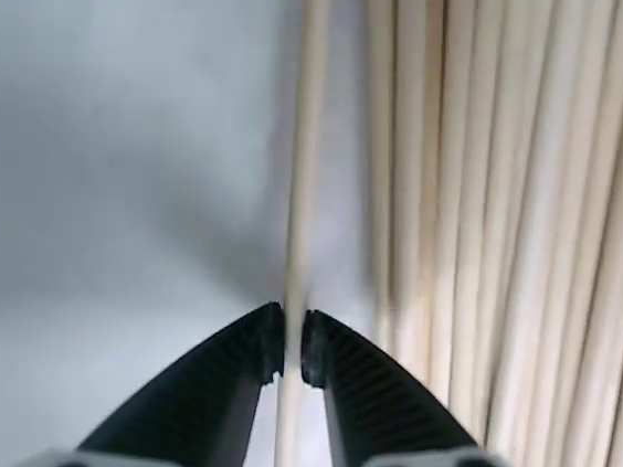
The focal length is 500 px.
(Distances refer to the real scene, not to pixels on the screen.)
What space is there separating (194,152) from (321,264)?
4.2 cm

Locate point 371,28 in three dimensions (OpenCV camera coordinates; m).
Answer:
(0.013, -0.045, 0.111)

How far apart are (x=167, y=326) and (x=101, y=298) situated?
0.060 ft

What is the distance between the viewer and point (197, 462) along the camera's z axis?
8.1 cm

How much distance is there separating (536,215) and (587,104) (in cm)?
2.7

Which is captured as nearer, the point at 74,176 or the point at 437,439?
the point at 437,439

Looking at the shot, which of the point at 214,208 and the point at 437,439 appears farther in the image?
the point at 214,208

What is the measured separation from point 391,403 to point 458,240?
0.050 meters

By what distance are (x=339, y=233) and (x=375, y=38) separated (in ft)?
0.152

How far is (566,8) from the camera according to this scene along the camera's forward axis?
4.34 inches

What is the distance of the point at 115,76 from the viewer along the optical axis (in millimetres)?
114

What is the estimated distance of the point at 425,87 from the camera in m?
0.115

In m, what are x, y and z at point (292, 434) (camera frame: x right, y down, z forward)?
(-0.006, 0.058, 0.142)

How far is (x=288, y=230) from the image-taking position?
0.127 m

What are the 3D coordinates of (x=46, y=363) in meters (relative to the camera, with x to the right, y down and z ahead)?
(-0.072, 0.036, 0.136)

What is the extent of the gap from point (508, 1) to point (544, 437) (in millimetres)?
118

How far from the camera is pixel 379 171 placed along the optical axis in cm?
12.1

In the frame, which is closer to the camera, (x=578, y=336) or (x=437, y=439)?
(x=437, y=439)

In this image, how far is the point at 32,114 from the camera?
116 millimetres

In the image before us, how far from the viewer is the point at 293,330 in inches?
5.12

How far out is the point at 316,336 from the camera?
0.118 metres
